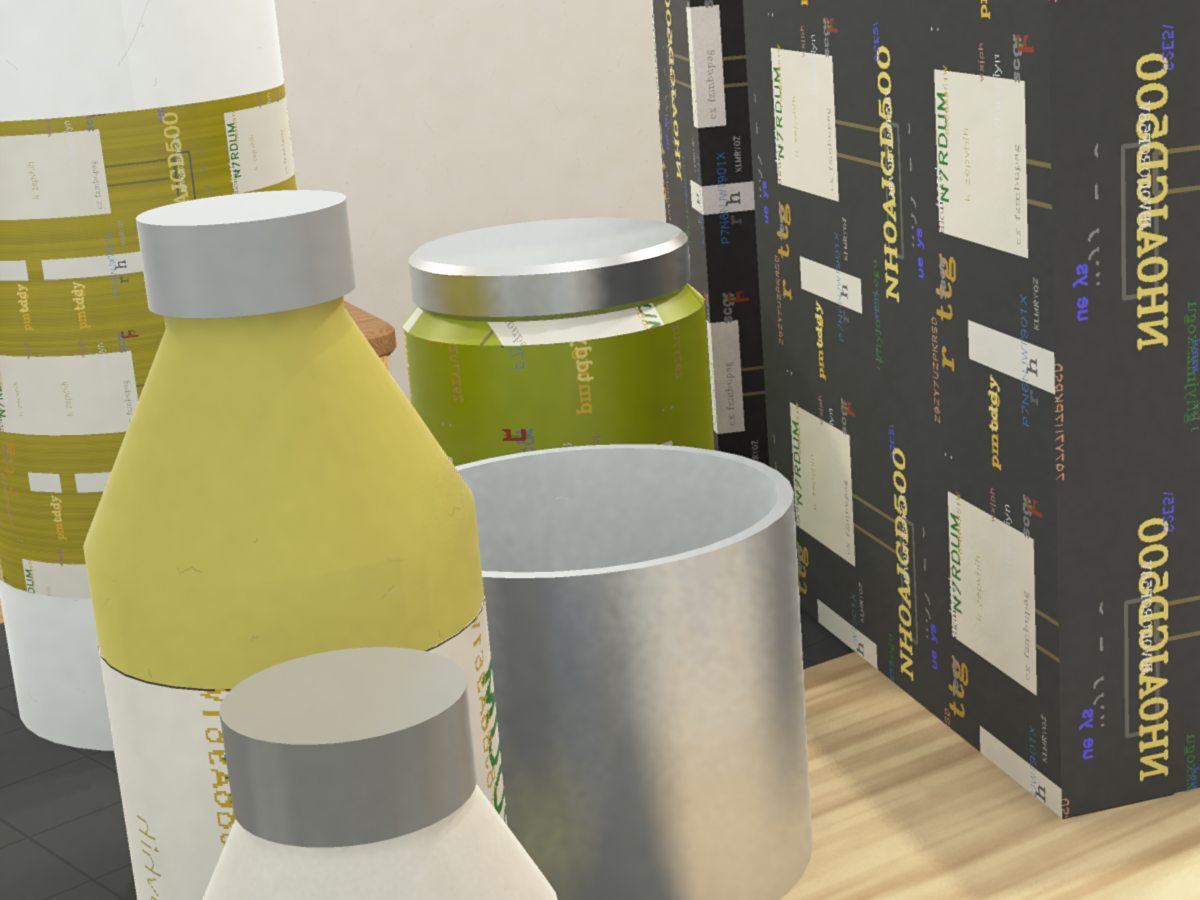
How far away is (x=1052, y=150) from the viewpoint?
378mm

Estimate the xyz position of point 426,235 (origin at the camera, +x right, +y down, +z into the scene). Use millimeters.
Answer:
(-272, -336, 3117)

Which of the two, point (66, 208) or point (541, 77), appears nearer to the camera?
point (66, 208)

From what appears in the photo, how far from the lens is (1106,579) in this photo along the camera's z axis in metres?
0.404

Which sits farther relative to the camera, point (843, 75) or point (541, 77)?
point (541, 77)

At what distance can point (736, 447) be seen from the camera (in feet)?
2.098

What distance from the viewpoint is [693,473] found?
1.410 feet

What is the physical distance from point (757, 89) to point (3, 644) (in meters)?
0.266

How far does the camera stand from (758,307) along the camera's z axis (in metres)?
0.629

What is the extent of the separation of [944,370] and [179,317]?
208mm

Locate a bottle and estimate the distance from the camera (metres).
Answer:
[264,514], 0.273 metres

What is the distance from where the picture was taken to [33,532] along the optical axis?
482 millimetres

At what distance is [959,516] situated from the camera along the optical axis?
44.1cm

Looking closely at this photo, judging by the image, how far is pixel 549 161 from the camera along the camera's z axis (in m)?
3.176

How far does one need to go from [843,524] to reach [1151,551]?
0.113 m

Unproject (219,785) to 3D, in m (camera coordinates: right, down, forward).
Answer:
(-0.054, 0.047, 0.280)

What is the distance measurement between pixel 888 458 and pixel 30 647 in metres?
0.217

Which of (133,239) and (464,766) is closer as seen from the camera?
(464,766)
